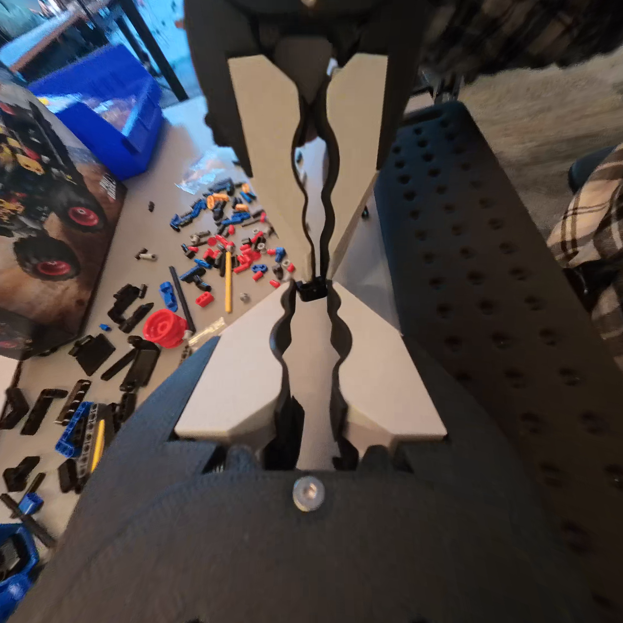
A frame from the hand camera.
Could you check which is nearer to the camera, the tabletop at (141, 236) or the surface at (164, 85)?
the tabletop at (141, 236)
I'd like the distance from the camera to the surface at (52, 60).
178.5 cm
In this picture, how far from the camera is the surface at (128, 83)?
46.0 cm
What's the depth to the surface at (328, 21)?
9.9 cm
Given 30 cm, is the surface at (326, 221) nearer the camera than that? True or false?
true
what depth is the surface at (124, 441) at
6.2 cm
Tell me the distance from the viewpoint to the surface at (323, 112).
11.1 cm
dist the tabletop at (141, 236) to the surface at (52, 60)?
267.4 cm
